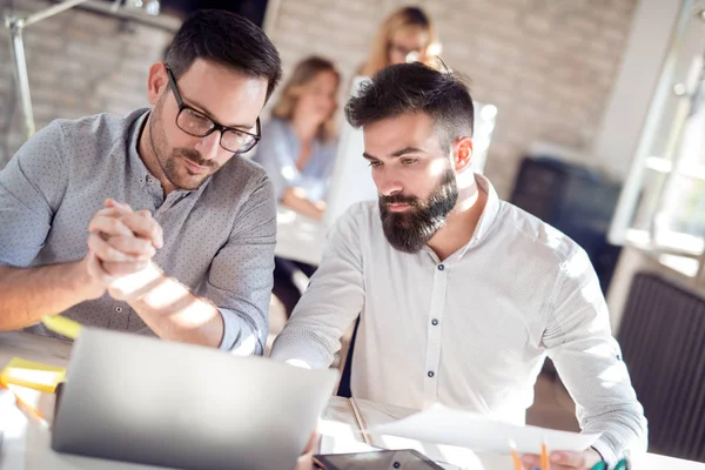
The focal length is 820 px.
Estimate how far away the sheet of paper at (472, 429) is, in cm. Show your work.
Opposite edges: (373, 429), (598, 438)
True size ~ 30.8 cm
Apparent size = sqrt((598 - 373)**2 + (438 - 429)**2) = 225 px
Distance from the camera = focal length * true size / apparent size = 820 * 30.8 / 225 = 112.2 cm
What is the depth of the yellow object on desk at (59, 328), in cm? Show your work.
Opposite edges: (43, 317), (79, 333)
True size ~ 7.0 cm
Apparent size = sqrt((79 - 43)**2 + (333 - 317)**2) = 39 px
Distance from the camera = focal length * true size / apparent size = 820 * 7.0 / 39 = 147.2 cm
